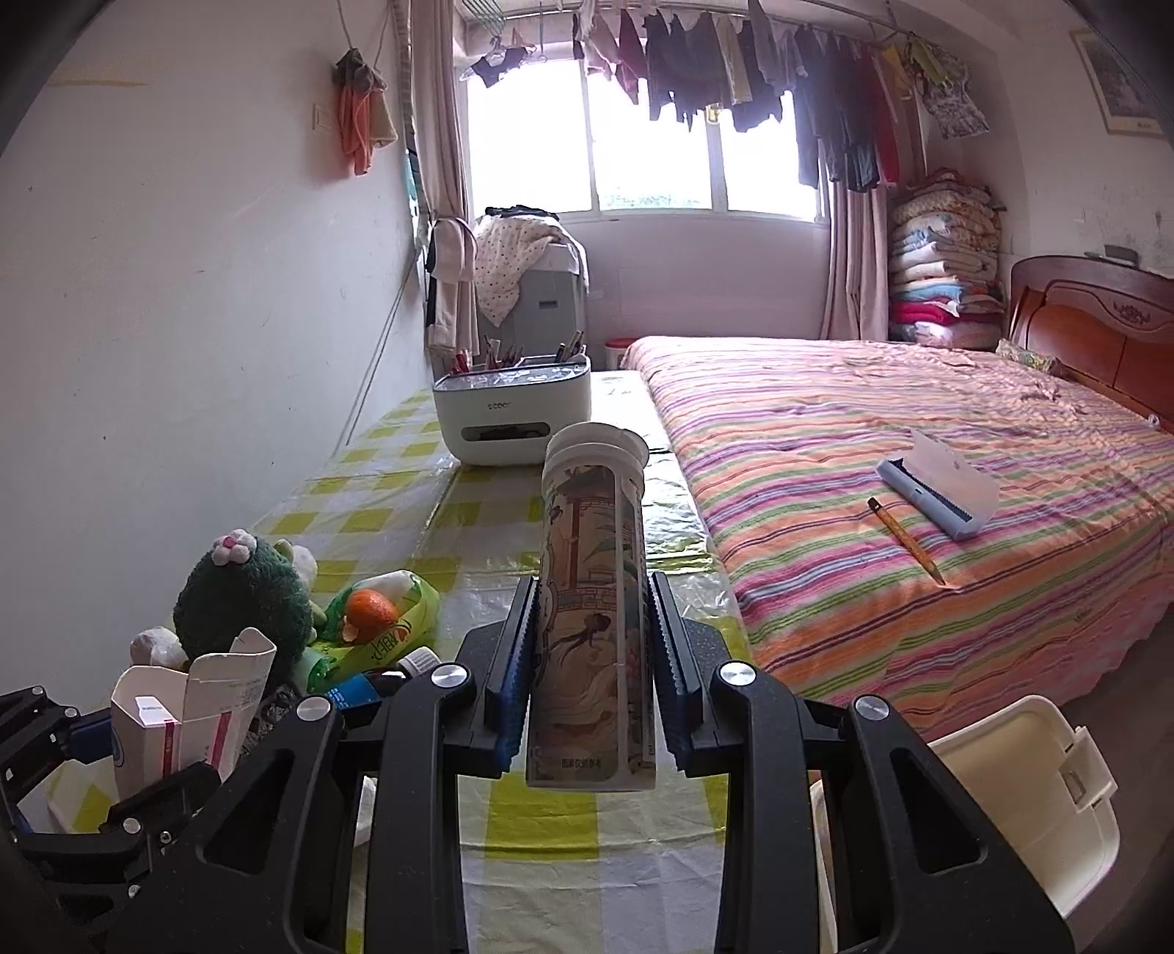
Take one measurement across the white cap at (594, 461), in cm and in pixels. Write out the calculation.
True size ≈ 3.0 cm
Endpoints: (546, 459), (645, 464)
Size in pixels = √((645 - 546)² + (464 - 459)²) = 99 px
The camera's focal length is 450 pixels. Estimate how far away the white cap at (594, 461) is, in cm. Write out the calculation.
Distance from the camera = focal length × true size / size in pixels = 450 × 3.0 / 99 = 13.6 cm
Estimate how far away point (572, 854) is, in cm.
16.3
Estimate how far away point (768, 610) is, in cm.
33.2
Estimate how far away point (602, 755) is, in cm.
8.0
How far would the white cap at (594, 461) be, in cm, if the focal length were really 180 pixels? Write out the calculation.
Distance from the camera = focal length × true size / size in pixels = 180 × 3.0 / 99 = 5.5 cm
